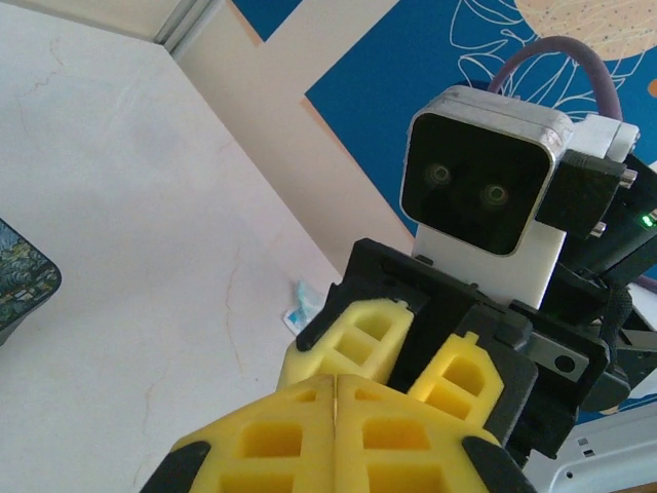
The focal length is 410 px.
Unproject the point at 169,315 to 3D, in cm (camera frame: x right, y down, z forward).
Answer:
(-14.9, 6.5, 37.6)

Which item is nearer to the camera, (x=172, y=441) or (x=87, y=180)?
(x=172, y=441)

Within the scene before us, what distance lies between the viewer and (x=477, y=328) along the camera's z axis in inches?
5.06

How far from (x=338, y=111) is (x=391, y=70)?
0.108m

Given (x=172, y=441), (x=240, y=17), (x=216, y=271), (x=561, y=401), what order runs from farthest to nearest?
(x=240, y=17) → (x=216, y=271) → (x=172, y=441) → (x=561, y=401)

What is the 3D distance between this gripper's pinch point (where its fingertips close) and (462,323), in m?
0.056

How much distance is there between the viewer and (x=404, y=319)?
0.432ft

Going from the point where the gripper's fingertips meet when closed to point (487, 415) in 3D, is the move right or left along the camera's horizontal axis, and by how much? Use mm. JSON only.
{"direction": "right", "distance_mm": 40}

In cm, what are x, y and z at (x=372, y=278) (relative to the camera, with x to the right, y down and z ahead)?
(1.7, 1.3, 15.7)

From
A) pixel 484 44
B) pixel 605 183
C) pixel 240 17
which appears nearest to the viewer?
pixel 605 183

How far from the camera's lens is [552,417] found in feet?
0.457

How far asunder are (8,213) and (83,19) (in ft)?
1.290

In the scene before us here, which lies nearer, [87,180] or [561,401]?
[561,401]

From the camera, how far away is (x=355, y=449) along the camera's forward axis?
0.201ft

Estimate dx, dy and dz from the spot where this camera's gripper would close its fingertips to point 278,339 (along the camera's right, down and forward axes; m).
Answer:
(-0.061, 0.076, 0.383)

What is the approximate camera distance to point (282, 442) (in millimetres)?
73

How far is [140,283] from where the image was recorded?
14.58 inches

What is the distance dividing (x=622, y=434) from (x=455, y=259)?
0.338 meters

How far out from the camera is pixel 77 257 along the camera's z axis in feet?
1.109

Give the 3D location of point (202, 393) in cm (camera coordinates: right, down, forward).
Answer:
(-11.2, 13.1, 35.5)

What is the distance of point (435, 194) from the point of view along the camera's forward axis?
0.444ft

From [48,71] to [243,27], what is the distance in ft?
1.158

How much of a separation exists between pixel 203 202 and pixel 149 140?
0.102 m

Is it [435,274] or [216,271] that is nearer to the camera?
[435,274]

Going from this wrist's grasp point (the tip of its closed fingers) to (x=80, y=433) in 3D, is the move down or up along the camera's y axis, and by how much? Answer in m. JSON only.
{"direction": "down", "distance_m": 0.091}

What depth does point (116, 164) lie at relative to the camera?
0.435 metres

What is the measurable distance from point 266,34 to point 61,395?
624 mm
